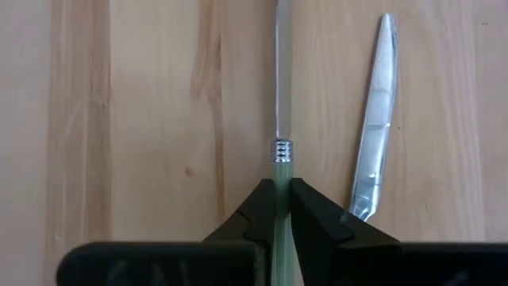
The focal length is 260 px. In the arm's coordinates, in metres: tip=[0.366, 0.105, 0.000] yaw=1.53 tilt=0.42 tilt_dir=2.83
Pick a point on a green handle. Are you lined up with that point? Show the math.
Green handle: pixel (279, 171)
Spot straight below the gripper: (274, 184)
Gap right in the picture ≈ 0.000 m
Gap up in the picture ≈ 0.007 m
Picture right, in the arm's axes = (cos(yaw), sin(yaw)) = (cos(1.53), sin(1.53)) = (0.041, 0.999)
Picture up, in the arm's axes = (-sin(yaw), cos(yaw)) = (-0.999, 0.041)
Move = gap right · picture right + gap up · picture up = 0.000 · (0.041, 0.999) + 0.007 · (-0.999, 0.041) = (-0.007, 0.000) m
Goal = tip + move = (0.366, 0.105) + (-0.007, 0.000) = (0.359, 0.105) m
Length of the move = √((-0.007)² + 0.000²) = 0.007 m
Lined up (within 0.02 m)? 0.007 < 0.02, so yes
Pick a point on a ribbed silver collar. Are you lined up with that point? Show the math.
Ribbed silver collar: pixel (282, 149)
Spot straight below the gripper: (274, 184)
Gap right in the picture ≈ 0.002 m
Gap up in the picture ≈ 0.016 m
Picture right, in the arm's axes = (cos(yaw), sin(yaw)) = (cos(1.53), sin(1.53)) = (0.041, 0.999)
Picture up, in the arm's axes = (-sin(yaw), cos(yaw)) = (-0.999, 0.041)
Move = gap right · picture right + gap up · picture up = 0.002 · (0.041, 0.999) + 0.016 · (-0.999, 0.041) = (-0.016, 0.003) m
Goal = tip + move = (0.366, 0.105) + (-0.016, 0.003) = (0.350, 0.108) m
Length of the move = √((-0.016)² + 0.003²) = 0.016 m
Lined up (within 0.02 m)? 0.016 < 0.02, so yes
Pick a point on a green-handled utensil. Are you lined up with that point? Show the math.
Green-handled utensil: pixel (278, 95)
Spot straight below the gripper: (274, 184)
Gap right in the picture ≈ 0.001 m
Gap up in the picture ≈ 0.041 m
Picture right, in the arm's axes = (cos(yaw), sin(yaw)) = (cos(1.53), sin(1.53)) = (0.041, 0.999)
Picture up, in the arm's axes = (-sin(yaw), cos(yaw)) = (-0.999, 0.041)
Move = gap right · picture right + gap up · picture up = 0.001 · (0.041, 0.999) + 0.041 · (-0.999, 0.041) = (-0.041, 0.003) m
Goal = tip + move = (0.366, 0.105) + (-0.041, 0.003) = (0.325, 0.108) m
Length of the move = √((-0.041)² + 0.003²) = 0.041 m
Lined up (within 0.02 m)? 0.041 ≥ 0.02, so no
